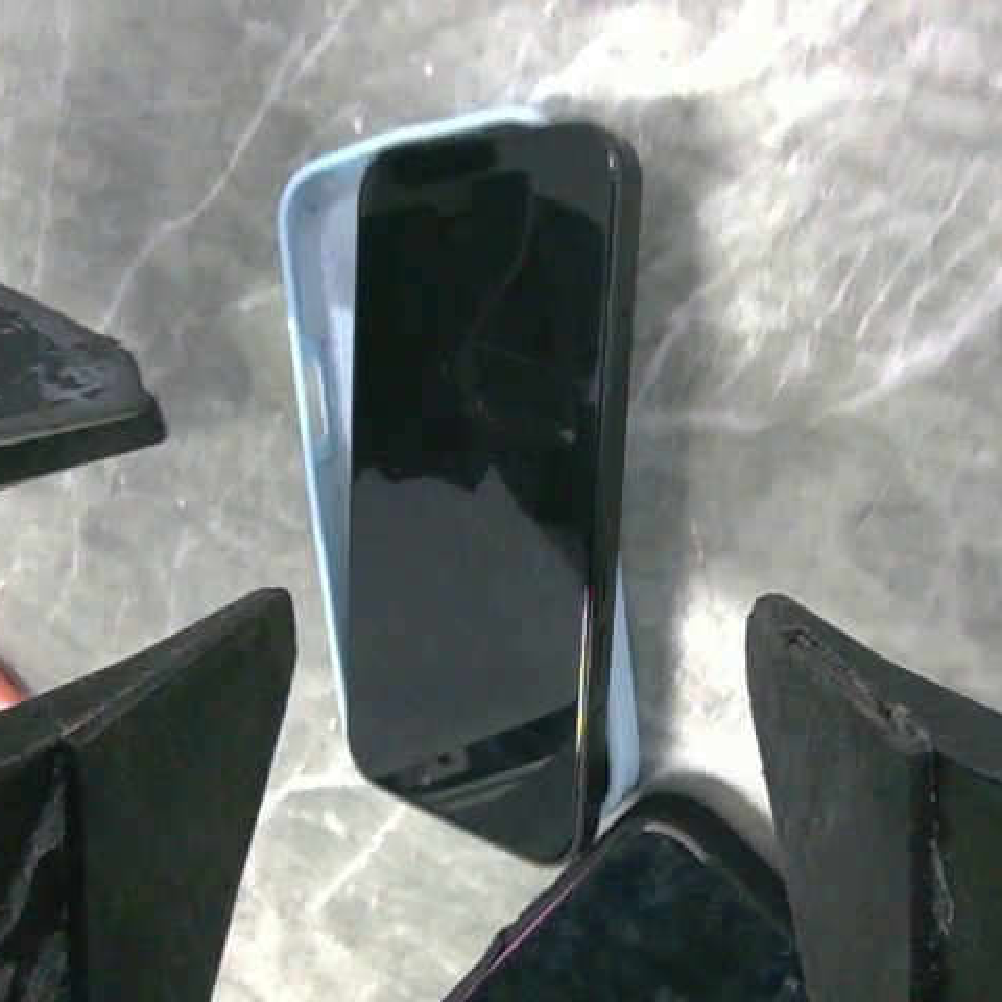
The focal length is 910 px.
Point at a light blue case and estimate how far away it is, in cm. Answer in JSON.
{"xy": [320, 199], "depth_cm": 22.2}
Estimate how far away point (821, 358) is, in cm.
16.8
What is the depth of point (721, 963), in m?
0.183
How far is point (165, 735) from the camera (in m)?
0.099
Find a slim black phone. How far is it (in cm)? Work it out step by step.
Position in the image: (497, 209)
Endpoints: (469, 832), (503, 130)
Apparent span = sqrt((503 - 469)**2 + (832 - 130)**2) = 703 px
Real span ~ 15.2 cm
Depth = focal length * real span / apparent span = 910 * 15.2 / 703 = 19.7 cm
